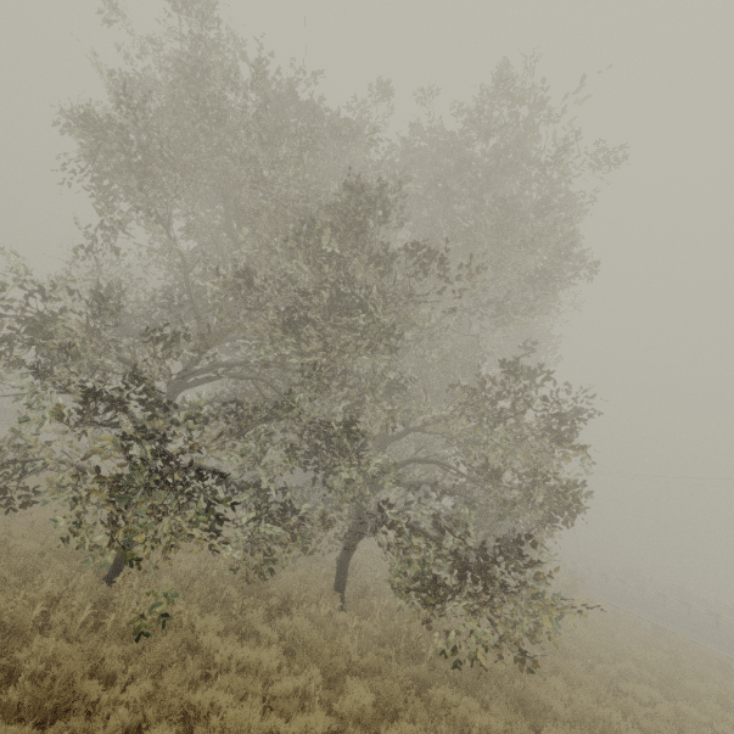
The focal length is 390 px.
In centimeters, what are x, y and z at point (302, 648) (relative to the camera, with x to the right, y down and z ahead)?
(-141, 613, 866)

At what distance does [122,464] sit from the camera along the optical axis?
20.7ft

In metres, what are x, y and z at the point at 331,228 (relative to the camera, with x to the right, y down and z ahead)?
(-0.69, -2.76, 7.63)

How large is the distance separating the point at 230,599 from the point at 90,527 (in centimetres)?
446

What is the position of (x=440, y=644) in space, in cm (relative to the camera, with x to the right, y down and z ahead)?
(142, 536, 768)

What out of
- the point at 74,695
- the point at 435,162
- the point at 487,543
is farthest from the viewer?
the point at 487,543

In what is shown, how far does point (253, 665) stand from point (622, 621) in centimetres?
1968

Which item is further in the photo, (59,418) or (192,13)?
(192,13)

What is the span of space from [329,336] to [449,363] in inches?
398

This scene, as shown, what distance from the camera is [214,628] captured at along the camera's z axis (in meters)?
8.03

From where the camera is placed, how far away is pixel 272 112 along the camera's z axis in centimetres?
1007

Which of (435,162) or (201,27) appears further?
(435,162)

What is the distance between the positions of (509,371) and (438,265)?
3.14 m

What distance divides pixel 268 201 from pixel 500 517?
9838 mm

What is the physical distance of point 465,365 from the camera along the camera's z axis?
661 inches

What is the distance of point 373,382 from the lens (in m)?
10.1

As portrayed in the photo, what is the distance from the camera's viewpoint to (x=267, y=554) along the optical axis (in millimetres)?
10030

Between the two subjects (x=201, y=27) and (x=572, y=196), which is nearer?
(x=201, y=27)

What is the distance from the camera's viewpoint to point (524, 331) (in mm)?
21056

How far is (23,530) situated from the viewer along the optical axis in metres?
11.0

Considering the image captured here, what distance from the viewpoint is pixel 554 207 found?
11.3m

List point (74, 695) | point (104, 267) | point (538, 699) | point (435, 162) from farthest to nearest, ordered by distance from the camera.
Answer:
point (104, 267), point (435, 162), point (538, 699), point (74, 695)

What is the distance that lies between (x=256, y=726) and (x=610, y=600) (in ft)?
93.6
